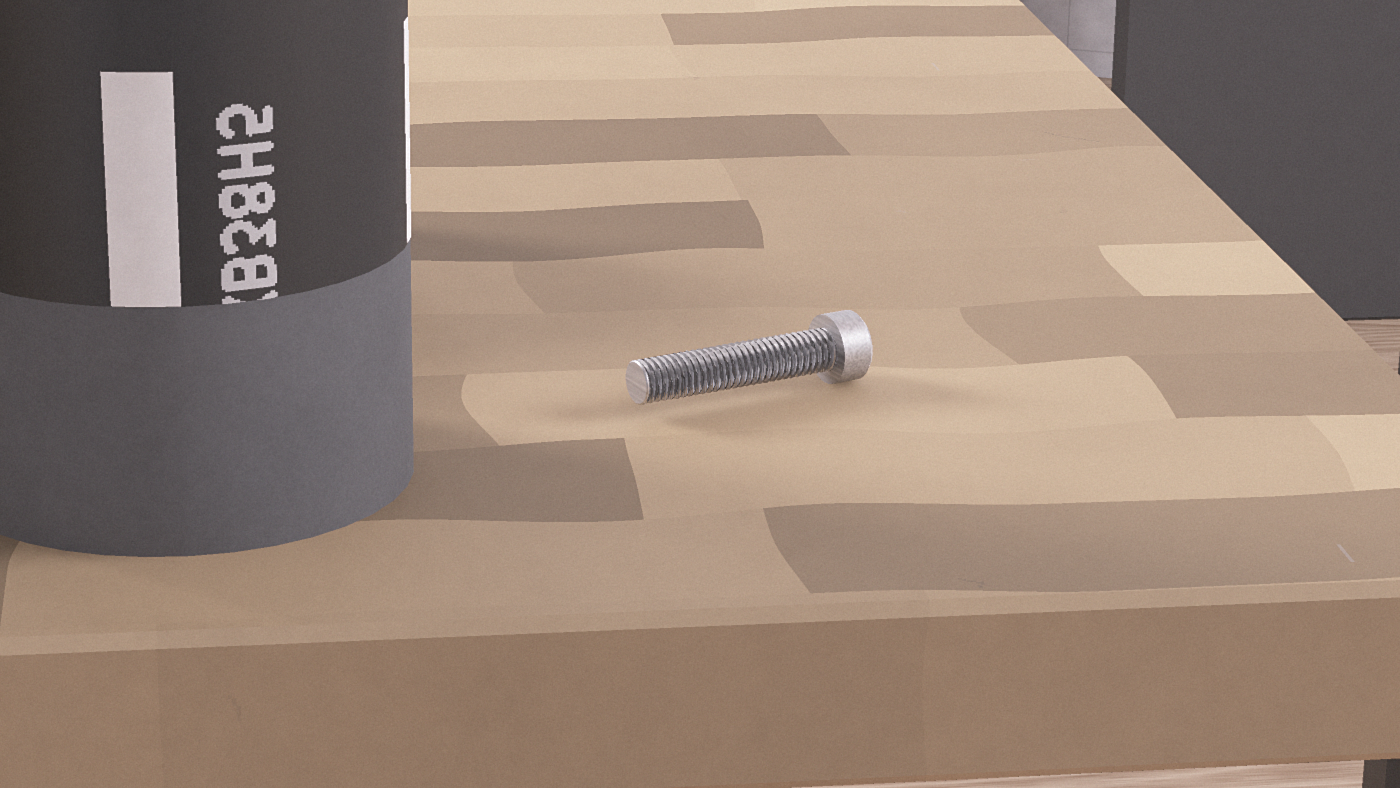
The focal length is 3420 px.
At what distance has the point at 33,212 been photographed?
507 millimetres

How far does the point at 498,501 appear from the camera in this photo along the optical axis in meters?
0.547

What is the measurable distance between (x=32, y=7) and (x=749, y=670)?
0.469 feet

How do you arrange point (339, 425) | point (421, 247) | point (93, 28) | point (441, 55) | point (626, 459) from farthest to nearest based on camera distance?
1. point (441, 55)
2. point (421, 247)
3. point (626, 459)
4. point (339, 425)
5. point (93, 28)

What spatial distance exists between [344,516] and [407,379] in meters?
0.027

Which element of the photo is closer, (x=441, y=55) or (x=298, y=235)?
(x=298, y=235)

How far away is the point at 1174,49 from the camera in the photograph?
9.296ft

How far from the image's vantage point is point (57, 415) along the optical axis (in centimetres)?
51.7

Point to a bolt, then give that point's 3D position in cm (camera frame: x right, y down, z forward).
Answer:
(757, 361), at (1.0, -0.6, 59.1)

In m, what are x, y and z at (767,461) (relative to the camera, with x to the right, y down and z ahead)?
(0.011, 0.011, 0.566)

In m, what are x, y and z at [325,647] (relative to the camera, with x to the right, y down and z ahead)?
(-0.054, 0.037, 0.498)

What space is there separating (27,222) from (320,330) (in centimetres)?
4.7

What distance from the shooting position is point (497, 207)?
70.5 centimetres

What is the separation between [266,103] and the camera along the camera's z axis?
0.504 m

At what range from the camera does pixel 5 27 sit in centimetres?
49.9

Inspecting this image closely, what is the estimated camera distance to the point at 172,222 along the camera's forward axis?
0.505 m

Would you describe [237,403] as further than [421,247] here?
No
